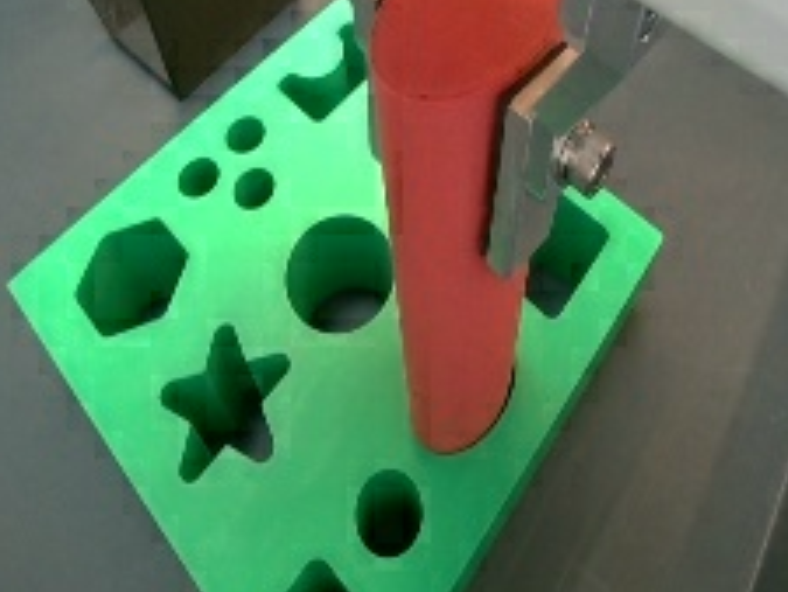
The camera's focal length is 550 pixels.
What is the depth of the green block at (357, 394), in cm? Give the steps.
True size ~ 23.1 cm
Endpoints: (100, 208), (508, 504)
Size in pixels = sqrt((508 - 100)**2 + (504 - 208)**2) = 504 px
Depth = focal length * true size / size in pixels = 550 * 23.1 / 504 = 25.2 cm
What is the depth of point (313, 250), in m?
0.28
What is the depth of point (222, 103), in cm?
31.4
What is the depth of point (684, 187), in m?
0.35
